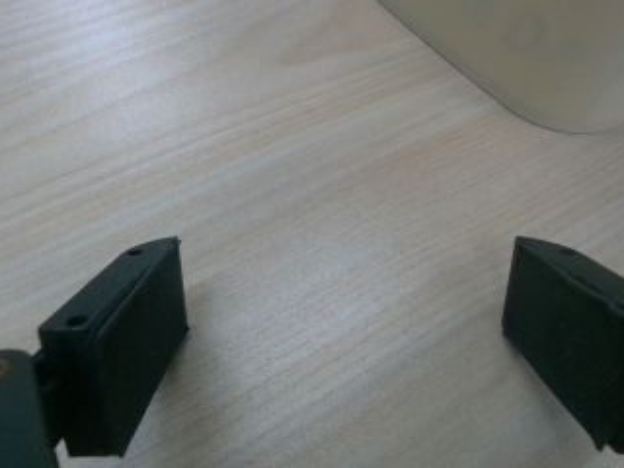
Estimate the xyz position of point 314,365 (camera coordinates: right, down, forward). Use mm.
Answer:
(1, 31, 100)

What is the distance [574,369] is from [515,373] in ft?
0.097

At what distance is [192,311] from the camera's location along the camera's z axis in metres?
0.106

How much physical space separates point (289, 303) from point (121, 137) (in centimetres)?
7.6

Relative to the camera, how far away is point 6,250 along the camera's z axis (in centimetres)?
11.3

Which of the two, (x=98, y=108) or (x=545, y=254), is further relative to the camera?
(x=98, y=108)

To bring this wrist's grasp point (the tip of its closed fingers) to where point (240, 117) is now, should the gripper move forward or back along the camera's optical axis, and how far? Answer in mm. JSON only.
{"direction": "forward", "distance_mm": 23}

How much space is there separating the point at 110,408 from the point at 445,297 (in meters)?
0.079

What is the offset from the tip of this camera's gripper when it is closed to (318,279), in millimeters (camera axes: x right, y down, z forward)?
(-8, 4, -3)

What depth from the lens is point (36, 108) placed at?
0.452ft

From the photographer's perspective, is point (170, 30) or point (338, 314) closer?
point (338, 314)

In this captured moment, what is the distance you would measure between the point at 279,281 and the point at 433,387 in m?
0.045

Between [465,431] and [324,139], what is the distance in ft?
0.291

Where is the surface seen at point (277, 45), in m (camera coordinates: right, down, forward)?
(-0.012, -0.068, 0.154)

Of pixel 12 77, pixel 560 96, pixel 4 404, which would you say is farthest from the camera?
pixel 12 77

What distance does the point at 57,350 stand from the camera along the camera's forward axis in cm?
6.0

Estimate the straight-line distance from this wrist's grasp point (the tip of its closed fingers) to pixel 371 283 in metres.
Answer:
0.008

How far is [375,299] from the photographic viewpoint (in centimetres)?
10.8

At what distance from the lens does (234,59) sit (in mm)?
150

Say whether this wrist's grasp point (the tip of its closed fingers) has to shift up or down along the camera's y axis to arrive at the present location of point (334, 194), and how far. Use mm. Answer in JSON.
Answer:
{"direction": "up", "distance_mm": 19}

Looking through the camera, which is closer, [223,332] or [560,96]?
[223,332]

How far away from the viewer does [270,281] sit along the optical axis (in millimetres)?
110

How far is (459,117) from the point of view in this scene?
0.452 ft

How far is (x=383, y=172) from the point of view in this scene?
12.7 centimetres

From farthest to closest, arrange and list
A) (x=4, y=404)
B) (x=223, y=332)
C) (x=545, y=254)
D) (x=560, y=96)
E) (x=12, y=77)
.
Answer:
(x=12, y=77) → (x=560, y=96) → (x=223, y=332) → (x=545, y=254) → (x=4, y=404)

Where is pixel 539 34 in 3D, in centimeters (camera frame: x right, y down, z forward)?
(6.3, -5.5, 11.6)

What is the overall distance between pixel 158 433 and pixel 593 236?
0.123m
